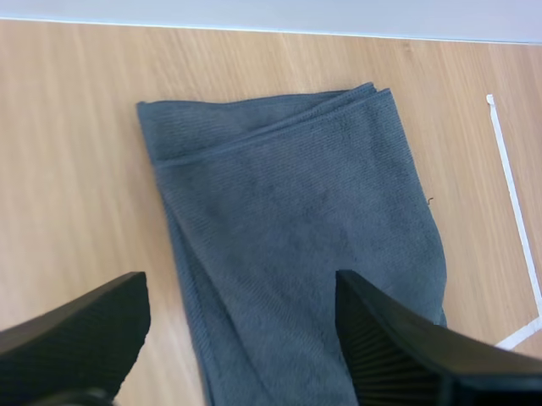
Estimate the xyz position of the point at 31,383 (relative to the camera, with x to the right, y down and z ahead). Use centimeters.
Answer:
(-4.8, 3.6, 6.4)

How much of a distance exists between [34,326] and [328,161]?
206 mm

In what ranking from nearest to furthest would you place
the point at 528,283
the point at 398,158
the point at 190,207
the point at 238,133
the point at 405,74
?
the point at 190,207, the point at 238,133, the point at 398,158, the point at 405,74, the point at 528,283

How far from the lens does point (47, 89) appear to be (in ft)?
0.590

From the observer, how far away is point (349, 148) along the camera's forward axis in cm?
25.8

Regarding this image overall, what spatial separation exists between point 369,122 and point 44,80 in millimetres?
219

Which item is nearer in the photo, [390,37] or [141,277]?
[141,277]

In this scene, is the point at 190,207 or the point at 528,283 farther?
the point at 528,283

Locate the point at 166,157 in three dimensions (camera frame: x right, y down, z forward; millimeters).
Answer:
(-67, -26, 201)

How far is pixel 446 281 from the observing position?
293 millimetres

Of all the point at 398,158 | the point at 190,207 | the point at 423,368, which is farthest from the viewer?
the point at 398,158

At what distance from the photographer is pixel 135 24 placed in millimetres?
202

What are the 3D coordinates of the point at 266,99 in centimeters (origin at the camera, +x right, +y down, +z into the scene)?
(-0.7, -7.2, 23.3)

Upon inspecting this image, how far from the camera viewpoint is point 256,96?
23.4cm

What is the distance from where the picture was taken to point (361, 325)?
8.8cm

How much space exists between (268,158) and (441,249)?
0.171m

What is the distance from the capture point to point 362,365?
0.087m

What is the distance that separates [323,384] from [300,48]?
0.243 meters

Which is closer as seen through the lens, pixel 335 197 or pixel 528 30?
pixel 335 197

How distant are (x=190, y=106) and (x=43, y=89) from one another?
7.9 cm

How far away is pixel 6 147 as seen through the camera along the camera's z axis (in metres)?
0.169

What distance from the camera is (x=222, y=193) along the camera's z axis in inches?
8.22

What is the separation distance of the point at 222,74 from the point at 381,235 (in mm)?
167
